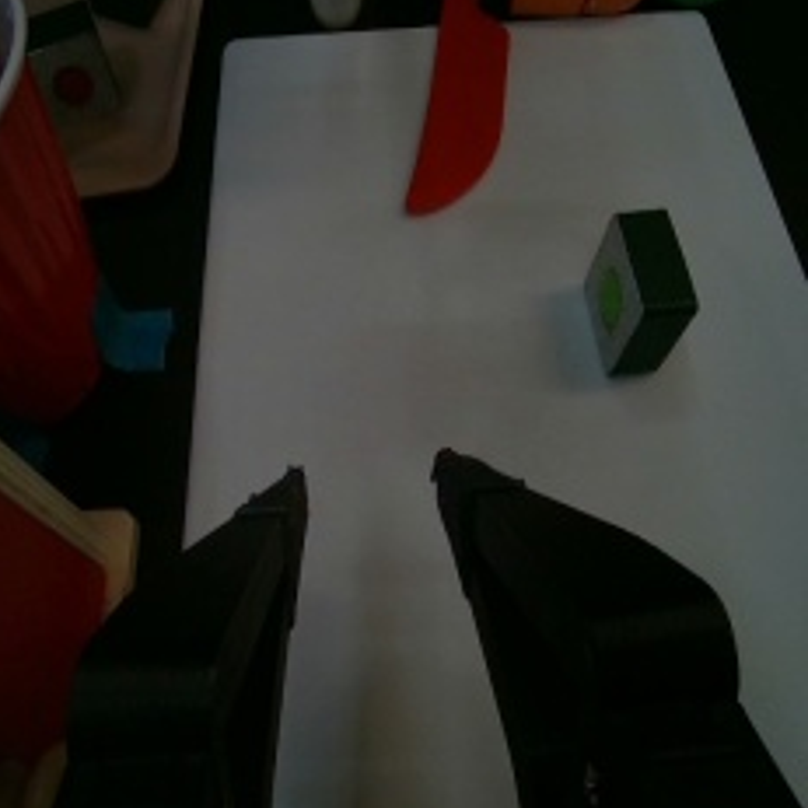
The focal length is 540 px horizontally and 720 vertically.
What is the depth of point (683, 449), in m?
0.197
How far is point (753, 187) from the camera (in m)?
0.235
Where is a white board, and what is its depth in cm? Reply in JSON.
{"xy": [369, 365], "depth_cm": 21.3}
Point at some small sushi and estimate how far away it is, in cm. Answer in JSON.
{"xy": [641, 288], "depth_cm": 17.9}
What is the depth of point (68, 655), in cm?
15.6
